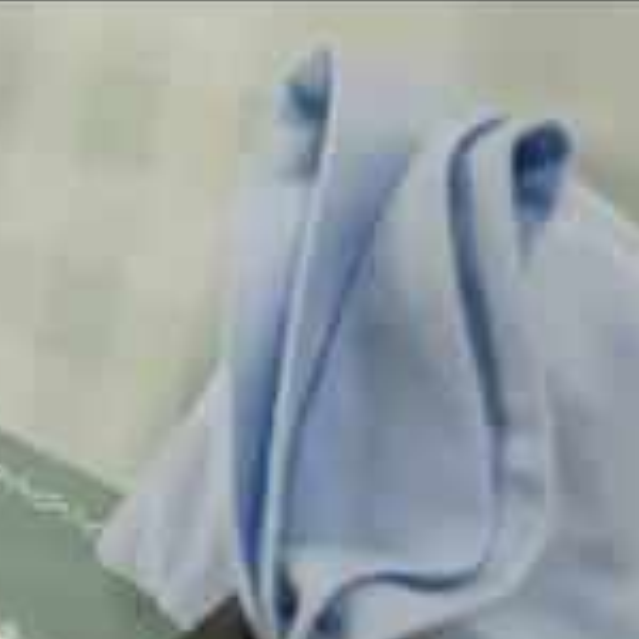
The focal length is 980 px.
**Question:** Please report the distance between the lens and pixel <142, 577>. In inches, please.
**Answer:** approximately 14.3 inches

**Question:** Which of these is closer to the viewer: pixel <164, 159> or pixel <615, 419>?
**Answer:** pixel <615, 419>

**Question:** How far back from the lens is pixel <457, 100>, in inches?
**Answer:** approximately 12.3 inches

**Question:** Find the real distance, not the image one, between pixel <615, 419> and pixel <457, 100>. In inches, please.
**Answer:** approximately 4.3 inches

